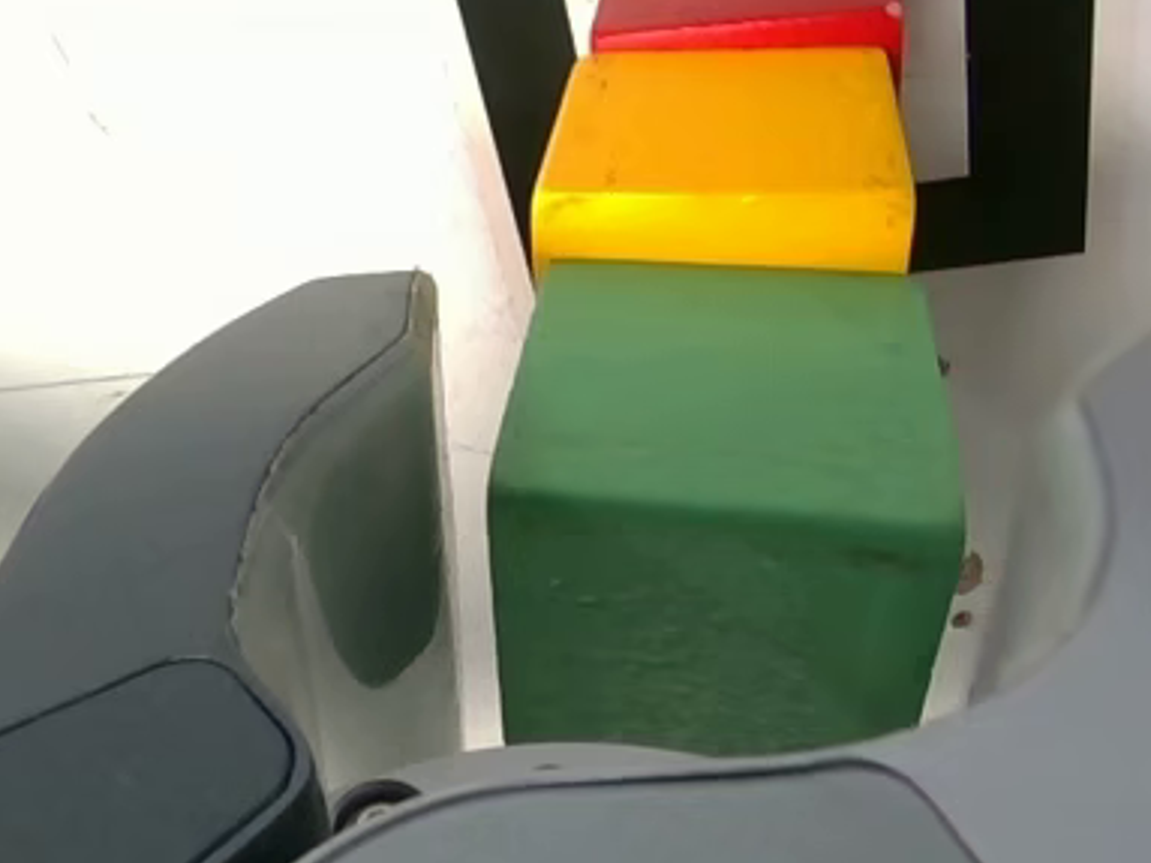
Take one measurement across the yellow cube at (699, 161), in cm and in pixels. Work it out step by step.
Actual size ≈ 4.0 cm
Edge pixels: (544, 163), (908, 160)
Apparent size = √((908 − 544)² + (163 − 160)²) = 364 px
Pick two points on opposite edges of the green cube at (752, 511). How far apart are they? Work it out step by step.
Actual size ≈ 4.0 cm
Edge pixels: (490, 502), (962, 519)
Apparent size = √((962 − 490)² + (519 − 502)²) = 472 px
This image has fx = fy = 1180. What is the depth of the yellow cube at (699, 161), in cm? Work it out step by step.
Depth = focal length × actual size / apparent size = 1180 × 4.0 / 364 = 13.0 cm
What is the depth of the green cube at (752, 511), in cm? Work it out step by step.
Depth = focal length × actual size / apparent size = 1180 × 4.0 / 472 = 10.0 cm
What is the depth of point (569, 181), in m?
0.132
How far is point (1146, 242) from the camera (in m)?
0.198
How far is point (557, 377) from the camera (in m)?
0.117
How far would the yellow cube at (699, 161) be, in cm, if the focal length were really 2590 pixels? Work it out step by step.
Depth = focal length × actual size / apparent size = 2590 × 4.0 / 364 = 28.5 cm
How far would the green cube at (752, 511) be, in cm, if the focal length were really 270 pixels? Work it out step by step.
Depth = focal length × actual size / apparent size = 270 × 4.0 / 472 = 2.3 cm
